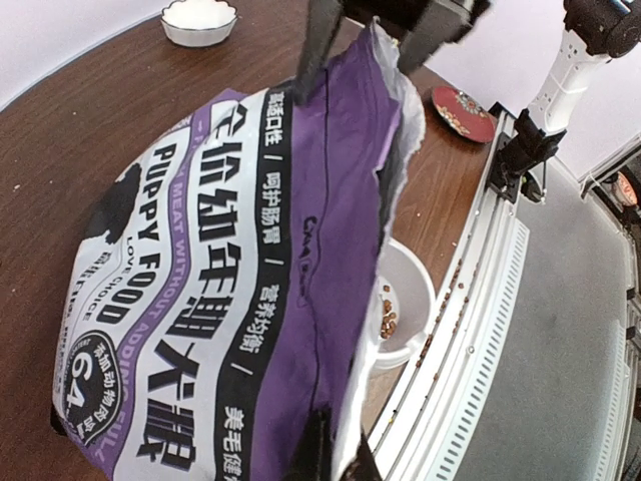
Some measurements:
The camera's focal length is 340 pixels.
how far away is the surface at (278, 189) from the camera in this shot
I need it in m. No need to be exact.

0.15 m

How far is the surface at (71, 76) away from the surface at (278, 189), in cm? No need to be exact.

53 cm

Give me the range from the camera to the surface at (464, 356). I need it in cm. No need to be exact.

40 cm

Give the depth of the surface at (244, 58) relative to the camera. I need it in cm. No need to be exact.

51 cm

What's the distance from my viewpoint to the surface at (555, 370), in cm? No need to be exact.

43 cm

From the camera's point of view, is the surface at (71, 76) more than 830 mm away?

No

